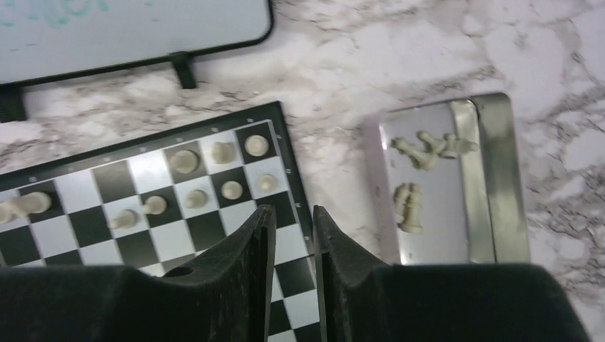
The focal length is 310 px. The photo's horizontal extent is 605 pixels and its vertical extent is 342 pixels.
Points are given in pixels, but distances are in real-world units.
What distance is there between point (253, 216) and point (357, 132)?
192mm

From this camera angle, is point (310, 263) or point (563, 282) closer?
point (310, 263)

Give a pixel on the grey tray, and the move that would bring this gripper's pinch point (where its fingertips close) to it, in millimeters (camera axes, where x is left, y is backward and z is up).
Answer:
(492, 178), offset (-187, -147, 13)

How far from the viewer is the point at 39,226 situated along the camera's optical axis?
264mm

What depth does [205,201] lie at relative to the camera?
0.892 feet

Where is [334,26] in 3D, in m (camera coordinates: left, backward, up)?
(-0.028, -0.285, 0.135)

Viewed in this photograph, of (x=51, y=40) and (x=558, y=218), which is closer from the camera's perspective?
(x=51, y=40)

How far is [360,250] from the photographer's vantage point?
0.297 ft

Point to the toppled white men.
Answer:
(426, 162)

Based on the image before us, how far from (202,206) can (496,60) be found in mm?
311

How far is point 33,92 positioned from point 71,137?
4.9 centimetres

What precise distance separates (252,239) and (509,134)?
0.25 metres

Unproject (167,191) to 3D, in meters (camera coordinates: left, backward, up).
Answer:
(0.119, -0.269, -0.016)

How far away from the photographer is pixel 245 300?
0.08 metres

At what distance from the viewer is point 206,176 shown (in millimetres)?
270

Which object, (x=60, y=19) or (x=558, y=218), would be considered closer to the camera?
(x=60, y=19)

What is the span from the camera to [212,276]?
67 millimetres

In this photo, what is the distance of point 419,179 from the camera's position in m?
0.30

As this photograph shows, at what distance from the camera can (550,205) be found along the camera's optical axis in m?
0.32
